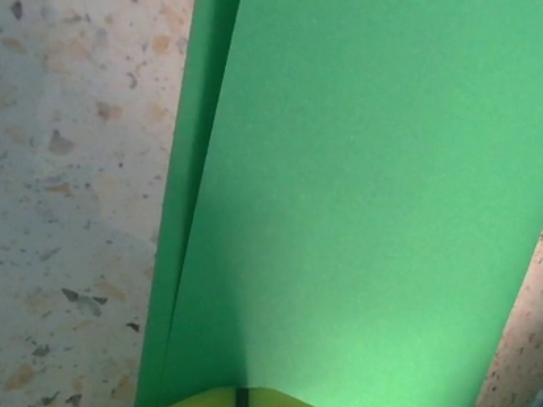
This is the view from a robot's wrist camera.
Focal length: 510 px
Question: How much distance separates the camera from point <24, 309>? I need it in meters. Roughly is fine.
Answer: Estimated at 0.07 meters.

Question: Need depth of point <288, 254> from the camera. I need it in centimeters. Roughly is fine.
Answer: Estimated at 9 centimeters.

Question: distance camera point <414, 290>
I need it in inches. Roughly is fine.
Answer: Looks like 4 inches.

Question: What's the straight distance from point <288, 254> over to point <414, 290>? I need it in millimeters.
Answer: It comes to 36 millimeters.

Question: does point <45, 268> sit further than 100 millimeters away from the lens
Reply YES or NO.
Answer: NO

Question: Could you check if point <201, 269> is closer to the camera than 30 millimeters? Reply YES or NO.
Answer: NO

